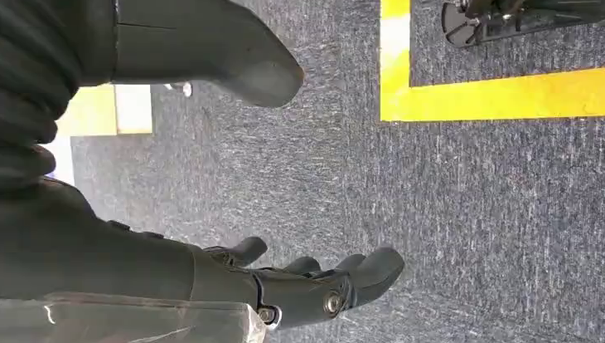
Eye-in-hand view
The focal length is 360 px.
- larger camera distance the point at <472, 280> or the point at <377, 105>: The point at <377, 105>
- distance from camera to the point at <438, 185>: 64.9 centimetres
- depth at the point at <551, 12>: 48.4 centimetres
- nearer item, the point at <398, 56> vs the point at <276, 173>: The point at <398, 56>
- the point at <468, 337> distance from lens: 63.9 centimetres
